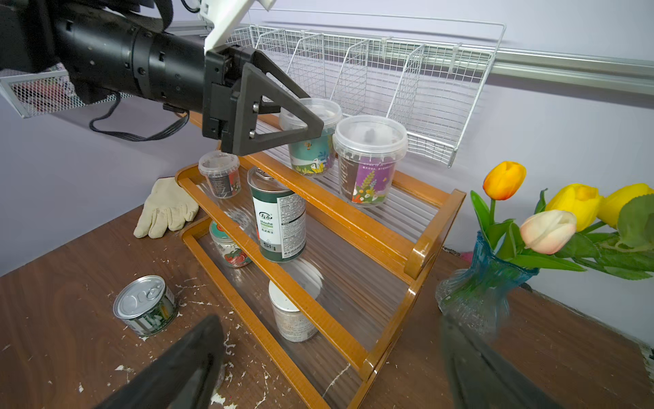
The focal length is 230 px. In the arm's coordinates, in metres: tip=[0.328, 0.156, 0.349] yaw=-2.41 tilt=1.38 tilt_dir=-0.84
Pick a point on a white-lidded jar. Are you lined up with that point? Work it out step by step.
White-lidded jar: at (371, 141)
Spot straight below the gripper: below the picture
Gap right in the picture: about 0.035 m
Gap up in the picture: about 0.142 m
Picture right, in the arm's axes = (cos(yaw), sin(yaw)) = (cos(-2.41), sin(-2.41)) = (-0.744, -0.668)
Picture up, in the arm's axes = (-sin(yaw), cos(yaw)) = (0.668, -0.744)
Move = gap right * picture right + gap up * picture up = 0.035 * (-0.744, -0.668) + 0.142 * (0.668, -0.744) = (0.069, -0.129) m
Target = tip + move = (0.328, 0.156) + (0.069, -0.129) = (0.397, 0.027) m
Length of the move = sqrt(0.069^2 + (-0.129)^2) = 0.146 m
Lined up (within 0.02 m)? 0.146 >= 0.02, so no
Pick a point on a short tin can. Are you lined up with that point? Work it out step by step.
Short tin can: at (144, 304)
Spot straight below the gripper: below the picture
Gap right in the picture: about -0.306 m
Gap up in the picture: about 0.159 m
Picture right, in the arm's axes = (cos(yaw), sin(yaw)) = (cos(-2.41), sin(-2.41)) = (-0.744, -0.668)
Picture up, in the arm's axes = (-sin(yaw), cos(yaw)) = (0.668, -0.744)
Move = gap right * picture right + gap up * picture up = -0.306 * (-0.744, -0.668) + 0.159 * (0.668, -0.744) = (0.334, 0.086) m
Target = tip + move = (0.328, 0.156) + (0.334, 0.086) = (0.662, 0.242) m
Length of the move = sqrt(0.334^2 + 0.086^2) = 0.345 m
Lined up (within 0.02 m)? 0.345 >= 0.02, so no
